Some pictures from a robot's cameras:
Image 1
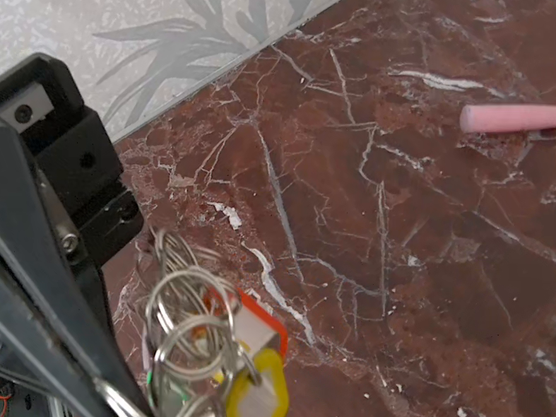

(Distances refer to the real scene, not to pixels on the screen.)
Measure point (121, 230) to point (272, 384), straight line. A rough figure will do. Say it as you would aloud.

Seventy-seven millimetres.

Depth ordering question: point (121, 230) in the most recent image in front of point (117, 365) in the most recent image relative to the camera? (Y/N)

N.

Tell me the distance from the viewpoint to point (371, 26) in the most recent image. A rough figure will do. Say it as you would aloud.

Six hundred eighty-six millimetres.

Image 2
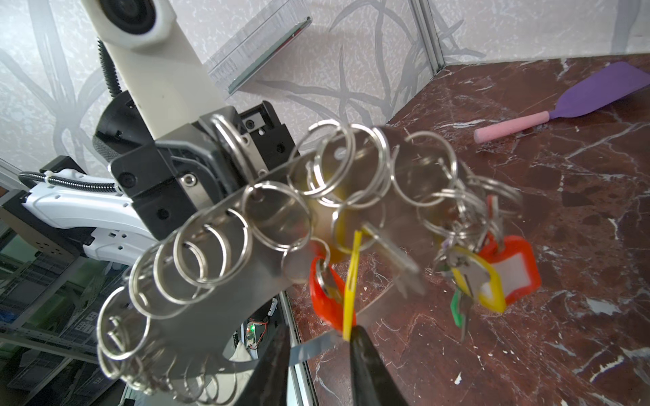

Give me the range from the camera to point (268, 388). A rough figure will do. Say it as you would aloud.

Sixty-three millimetres.

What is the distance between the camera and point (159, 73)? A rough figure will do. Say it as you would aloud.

One hundred twenty-seven millimetres.

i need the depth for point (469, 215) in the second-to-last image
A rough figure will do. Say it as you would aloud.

Four hundred ninety-seven millimetres.

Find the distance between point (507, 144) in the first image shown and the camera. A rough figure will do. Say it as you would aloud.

Five hundred thirty-six millimetres.

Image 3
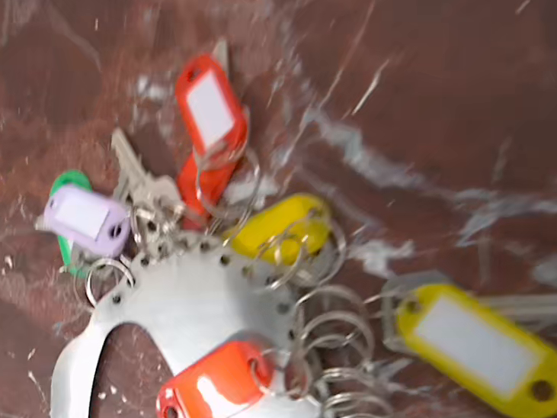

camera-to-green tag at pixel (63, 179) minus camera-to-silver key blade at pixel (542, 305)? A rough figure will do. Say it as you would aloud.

Forty-seven millimetres.

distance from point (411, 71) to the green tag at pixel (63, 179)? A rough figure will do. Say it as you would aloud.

One hundred forty-five millimetres.

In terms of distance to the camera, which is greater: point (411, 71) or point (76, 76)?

Point (76, 76).

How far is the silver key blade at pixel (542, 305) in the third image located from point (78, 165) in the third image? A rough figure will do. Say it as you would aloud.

One hundred seventy-nine millimetres.

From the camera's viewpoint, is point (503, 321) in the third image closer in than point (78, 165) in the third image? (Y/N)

Y.

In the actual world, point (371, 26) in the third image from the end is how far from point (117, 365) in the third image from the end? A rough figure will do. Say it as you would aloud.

Six hundred sixty-six millimetres.

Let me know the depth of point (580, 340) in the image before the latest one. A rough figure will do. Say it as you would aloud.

Two hundred twenty-seven millimetres.

